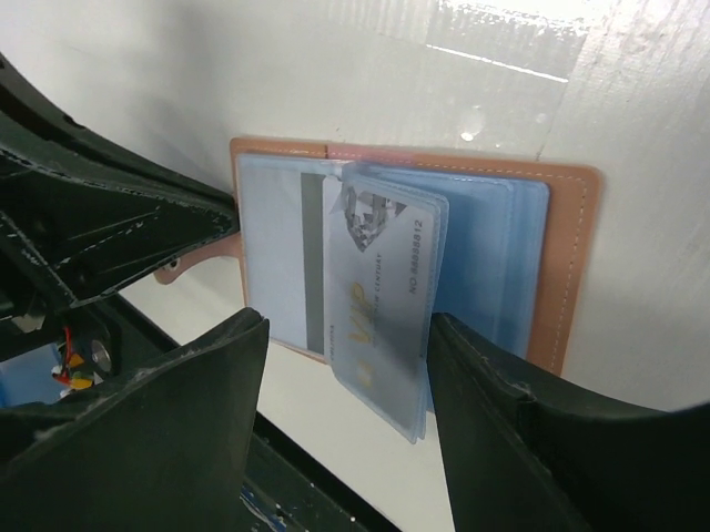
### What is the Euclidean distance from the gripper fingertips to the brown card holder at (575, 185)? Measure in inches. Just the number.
3.3

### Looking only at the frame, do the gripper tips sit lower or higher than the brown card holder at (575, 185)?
lower

